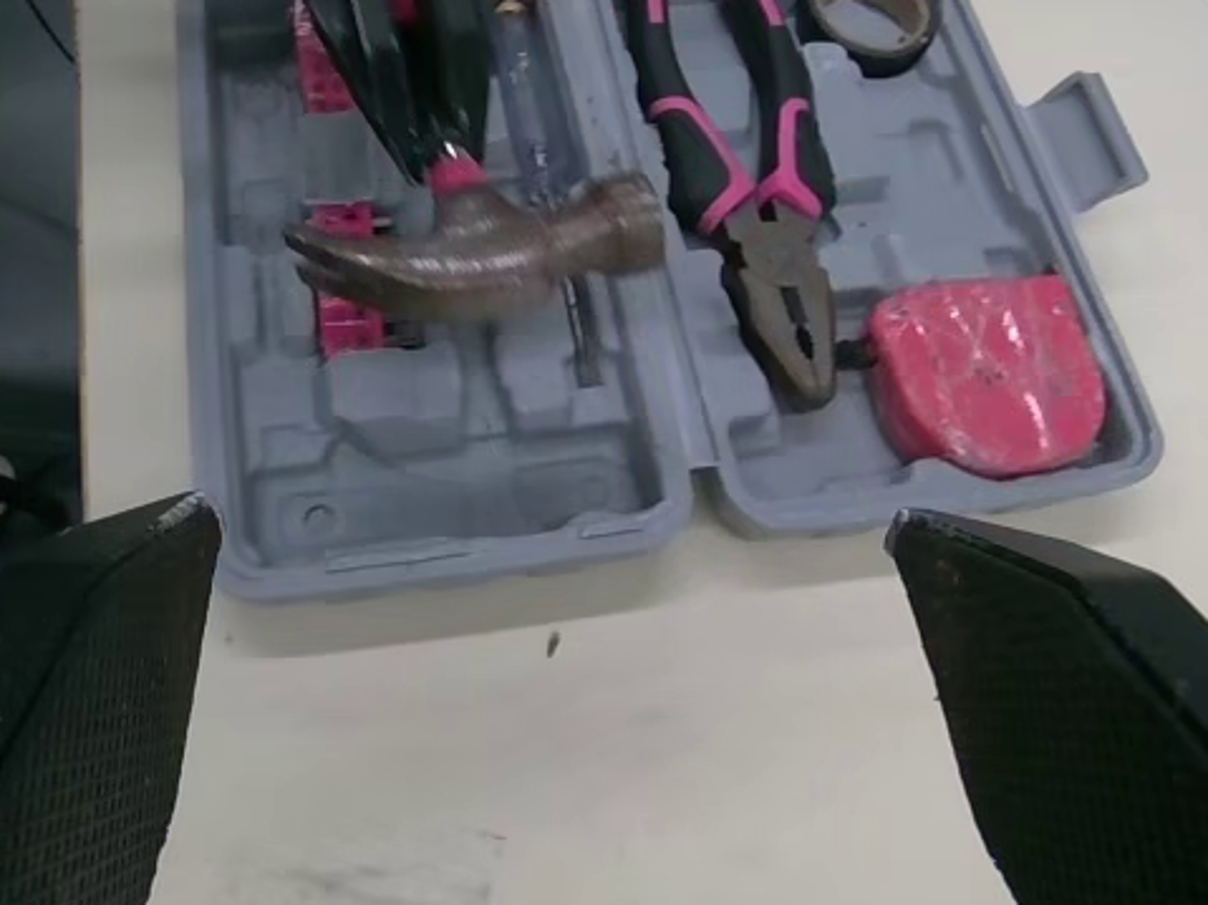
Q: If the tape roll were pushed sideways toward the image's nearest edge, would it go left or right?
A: right
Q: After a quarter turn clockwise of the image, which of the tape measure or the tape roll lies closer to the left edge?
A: the tape measure
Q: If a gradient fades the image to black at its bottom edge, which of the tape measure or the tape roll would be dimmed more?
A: the tape measure
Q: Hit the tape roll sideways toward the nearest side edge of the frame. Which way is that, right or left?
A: right
